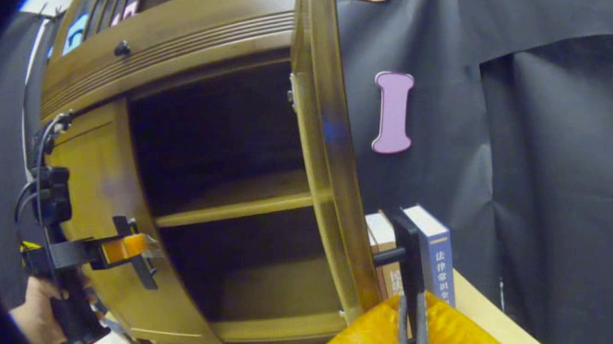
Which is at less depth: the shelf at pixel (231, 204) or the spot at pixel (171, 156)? The shelf at pixel (231, 204)
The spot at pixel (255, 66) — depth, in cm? 38.5cm
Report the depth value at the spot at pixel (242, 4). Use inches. 13.9in
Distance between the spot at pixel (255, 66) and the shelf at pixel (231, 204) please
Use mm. 229mm
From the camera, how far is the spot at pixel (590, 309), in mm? 382mm
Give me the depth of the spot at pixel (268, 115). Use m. 0.687m
